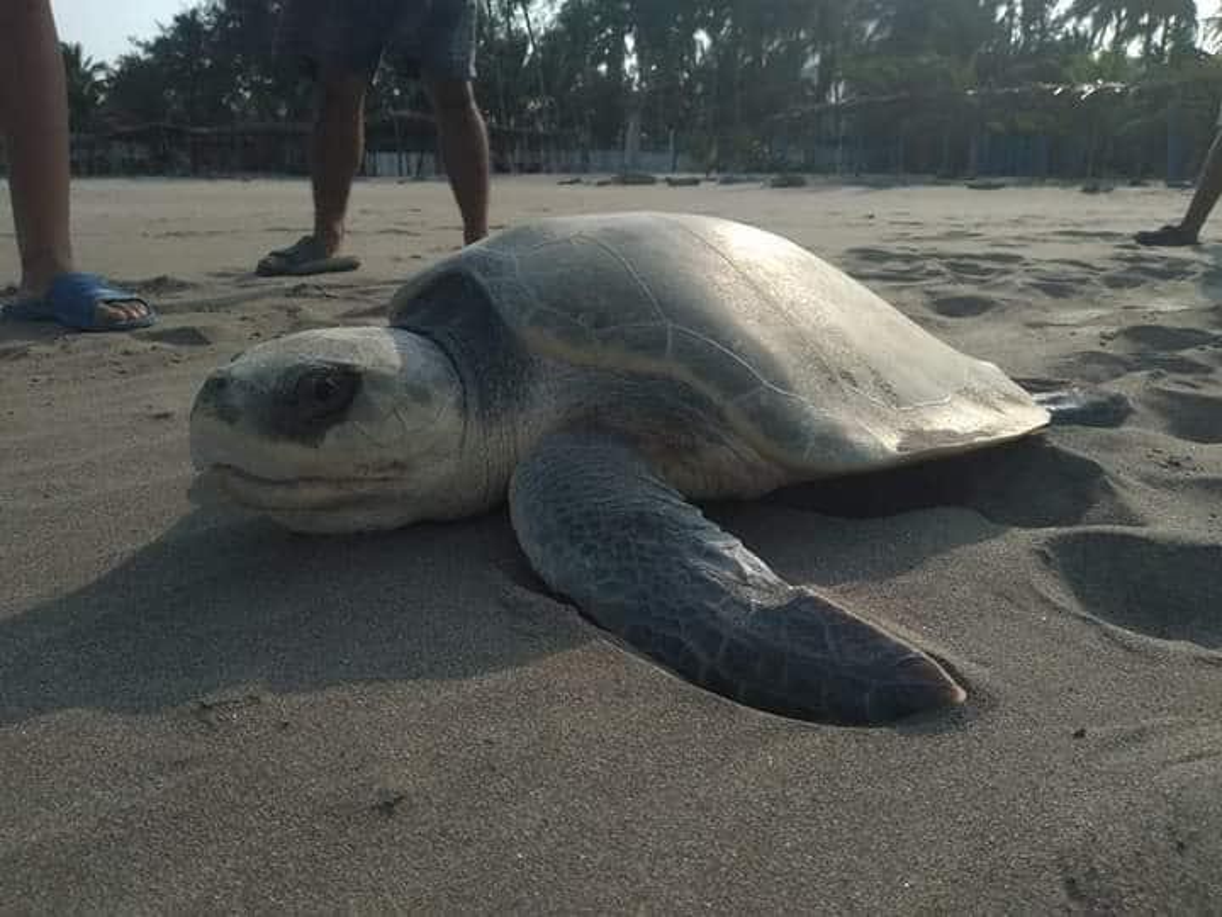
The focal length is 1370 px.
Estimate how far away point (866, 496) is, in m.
1.34
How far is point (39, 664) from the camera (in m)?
1.00
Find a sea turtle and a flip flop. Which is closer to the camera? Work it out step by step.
Sea turtle: pixel (627, 437), depth ≈ 125.6 cm
Flip flop: pixel (304, 260), depth ≈ 254.8 cm
Depths: 125.6 < 254.8
Closer: sea turtle
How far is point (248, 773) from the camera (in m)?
0.89
